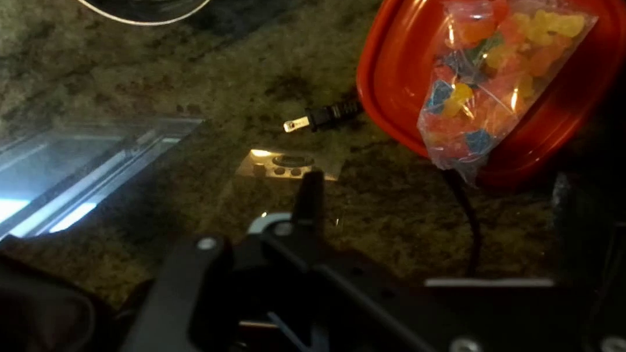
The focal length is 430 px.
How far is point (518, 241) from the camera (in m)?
0.352
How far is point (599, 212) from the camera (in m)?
0.131
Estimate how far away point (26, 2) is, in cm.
30.8
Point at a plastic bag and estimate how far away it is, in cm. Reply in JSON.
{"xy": [517, 31], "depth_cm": 25.2}
